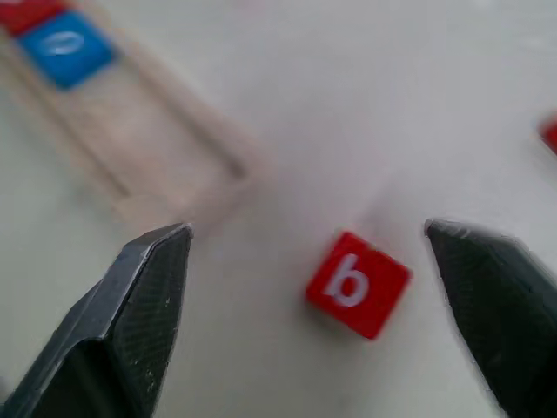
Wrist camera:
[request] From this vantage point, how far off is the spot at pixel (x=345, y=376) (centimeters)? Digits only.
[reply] 11.1
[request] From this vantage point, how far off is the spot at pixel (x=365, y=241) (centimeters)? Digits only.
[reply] 12.7
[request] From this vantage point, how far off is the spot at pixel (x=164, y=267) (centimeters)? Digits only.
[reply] 7.8
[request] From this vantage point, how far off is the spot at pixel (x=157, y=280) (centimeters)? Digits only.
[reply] 7.3
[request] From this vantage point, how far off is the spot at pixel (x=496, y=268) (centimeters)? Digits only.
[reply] 6.9
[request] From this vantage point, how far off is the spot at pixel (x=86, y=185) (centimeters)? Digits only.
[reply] 14.7
